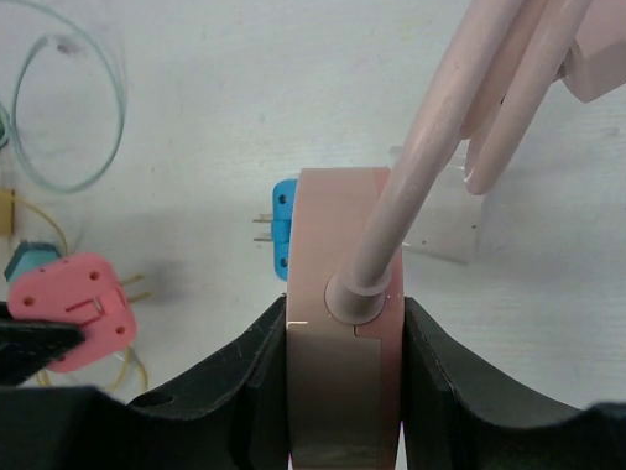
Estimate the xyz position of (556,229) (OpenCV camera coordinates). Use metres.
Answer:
(0.130, -0.003, 0.251)

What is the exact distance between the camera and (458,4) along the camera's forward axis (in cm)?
26.8

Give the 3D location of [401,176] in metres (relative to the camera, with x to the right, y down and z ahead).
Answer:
(0.015, -0.010, 0.080)

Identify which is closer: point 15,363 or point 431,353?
point 431,353

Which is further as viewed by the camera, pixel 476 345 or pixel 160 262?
pixel 160 262

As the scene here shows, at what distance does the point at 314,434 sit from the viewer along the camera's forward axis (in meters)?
0.119

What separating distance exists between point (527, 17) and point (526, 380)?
0.238 meters

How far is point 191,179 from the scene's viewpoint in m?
0.360

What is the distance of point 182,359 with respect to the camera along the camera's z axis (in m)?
0.375

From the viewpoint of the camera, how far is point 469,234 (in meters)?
0.246

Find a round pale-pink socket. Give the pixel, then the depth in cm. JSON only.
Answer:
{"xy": [319, 236], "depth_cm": 12.1}

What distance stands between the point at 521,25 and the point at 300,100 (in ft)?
0.825

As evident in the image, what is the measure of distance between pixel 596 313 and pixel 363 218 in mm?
189

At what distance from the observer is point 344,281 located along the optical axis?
0.343ft

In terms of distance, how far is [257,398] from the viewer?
0.278 feet

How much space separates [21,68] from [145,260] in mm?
205

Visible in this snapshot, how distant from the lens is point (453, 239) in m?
0.249

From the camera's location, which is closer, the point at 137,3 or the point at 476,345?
the point at 476,345
